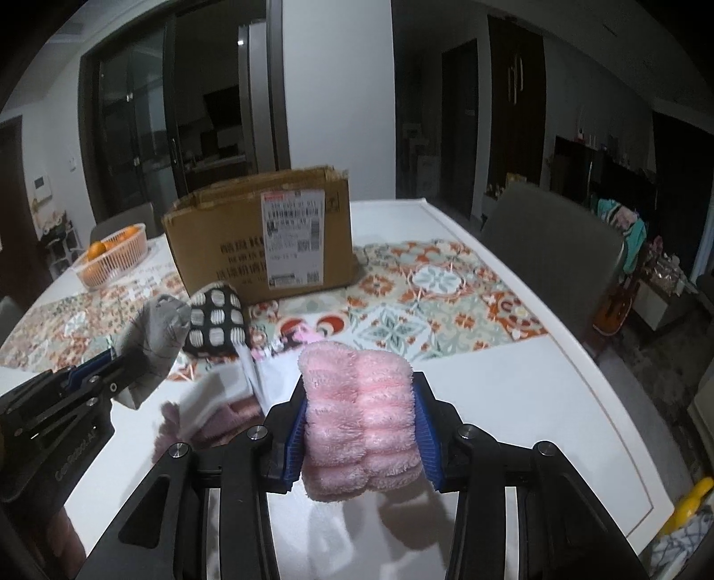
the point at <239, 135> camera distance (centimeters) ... 283
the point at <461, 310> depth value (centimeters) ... 33
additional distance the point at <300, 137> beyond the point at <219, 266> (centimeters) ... 94
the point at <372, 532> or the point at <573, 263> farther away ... point at <573, 263>
